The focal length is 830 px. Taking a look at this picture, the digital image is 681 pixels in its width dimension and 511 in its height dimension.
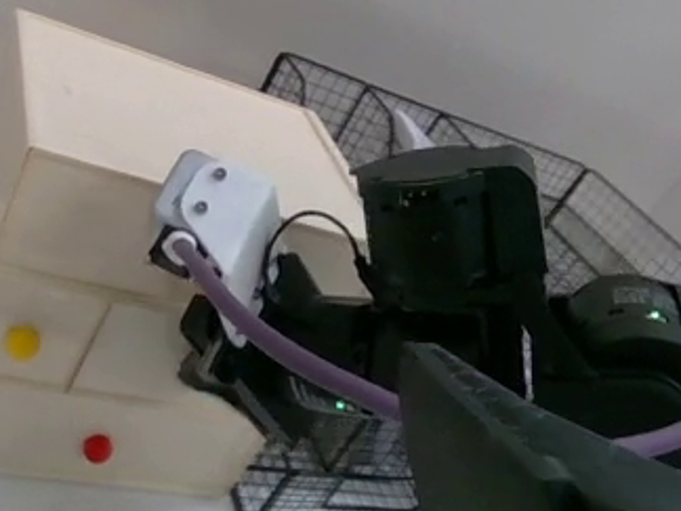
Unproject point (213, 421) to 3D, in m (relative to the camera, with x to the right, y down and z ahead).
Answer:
(-0.085, 0.111, 0.541)

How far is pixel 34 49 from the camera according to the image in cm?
46.0

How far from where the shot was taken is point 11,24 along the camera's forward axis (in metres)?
0.485

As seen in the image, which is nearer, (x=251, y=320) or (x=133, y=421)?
(x=251, y=320)

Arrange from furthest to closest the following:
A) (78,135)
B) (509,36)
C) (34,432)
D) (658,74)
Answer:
(658,74), (509,36), (34,432), (78,135)

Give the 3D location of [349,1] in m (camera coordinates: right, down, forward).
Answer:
(0.007, -0.237, 0.780)

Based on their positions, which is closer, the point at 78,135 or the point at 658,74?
the point at 78,135

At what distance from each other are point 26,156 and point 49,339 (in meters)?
0.122

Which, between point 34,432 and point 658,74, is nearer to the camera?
point 34,432

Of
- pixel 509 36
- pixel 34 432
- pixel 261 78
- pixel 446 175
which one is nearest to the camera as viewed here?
pixel 446 175

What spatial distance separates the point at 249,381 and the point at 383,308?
0.072m

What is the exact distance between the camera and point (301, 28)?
781 mm

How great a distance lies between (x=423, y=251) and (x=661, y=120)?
0.774m

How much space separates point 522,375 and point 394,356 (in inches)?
2.08

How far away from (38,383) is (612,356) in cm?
31.6

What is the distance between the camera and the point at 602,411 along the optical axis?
32.6 cm

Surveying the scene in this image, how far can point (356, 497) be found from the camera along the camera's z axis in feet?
2.220

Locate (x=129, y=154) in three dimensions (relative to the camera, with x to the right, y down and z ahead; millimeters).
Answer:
(-110, -53, 418)

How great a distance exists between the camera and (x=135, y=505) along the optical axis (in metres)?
0.546

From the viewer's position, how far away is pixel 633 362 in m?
0.326

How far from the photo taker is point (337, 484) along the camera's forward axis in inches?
26.42

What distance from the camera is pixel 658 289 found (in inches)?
14.02

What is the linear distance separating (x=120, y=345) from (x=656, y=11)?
0.705m
